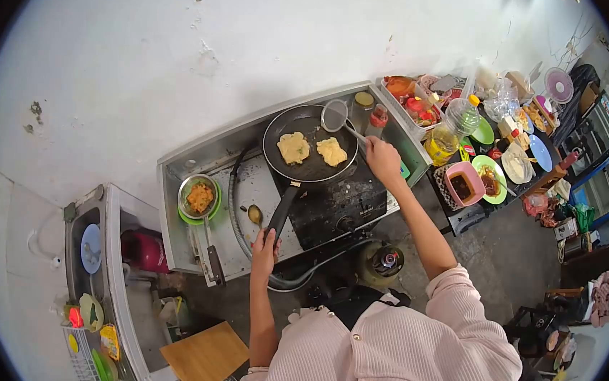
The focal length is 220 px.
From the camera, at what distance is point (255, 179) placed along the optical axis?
0.751m

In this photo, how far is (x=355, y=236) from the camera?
1.154m

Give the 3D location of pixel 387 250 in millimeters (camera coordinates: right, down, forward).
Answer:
(425, 306, 1045)

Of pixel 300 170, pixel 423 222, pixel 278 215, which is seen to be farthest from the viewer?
pixel 300 170

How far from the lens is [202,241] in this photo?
0.684 meters

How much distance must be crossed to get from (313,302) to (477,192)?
1067mm

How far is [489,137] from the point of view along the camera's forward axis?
67.1 centimetres

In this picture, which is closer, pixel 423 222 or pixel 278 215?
pixel 423 222

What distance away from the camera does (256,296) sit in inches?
14.58

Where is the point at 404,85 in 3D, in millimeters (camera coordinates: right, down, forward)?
(329, -350, 621)

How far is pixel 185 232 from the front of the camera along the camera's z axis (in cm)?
65.9

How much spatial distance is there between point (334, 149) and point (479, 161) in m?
0.590

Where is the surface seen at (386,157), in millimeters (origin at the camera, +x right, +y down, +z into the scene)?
(166, -68, 422)

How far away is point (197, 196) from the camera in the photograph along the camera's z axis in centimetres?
69.2

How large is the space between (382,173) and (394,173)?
0.024 meters

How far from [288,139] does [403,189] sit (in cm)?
36.1

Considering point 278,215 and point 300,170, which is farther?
point 300,170

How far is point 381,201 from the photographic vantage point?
1.953 ft

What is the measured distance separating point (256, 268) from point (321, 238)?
0.253 meters

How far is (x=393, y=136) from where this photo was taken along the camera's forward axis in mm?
697

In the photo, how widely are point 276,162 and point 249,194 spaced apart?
0.667 ft

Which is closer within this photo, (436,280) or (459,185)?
(436,280)

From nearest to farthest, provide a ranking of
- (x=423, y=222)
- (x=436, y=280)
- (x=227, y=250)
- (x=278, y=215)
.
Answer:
(x=436, y=280) → (x=423, y=222) → (x=278, y=215) → (x=227, y=250)
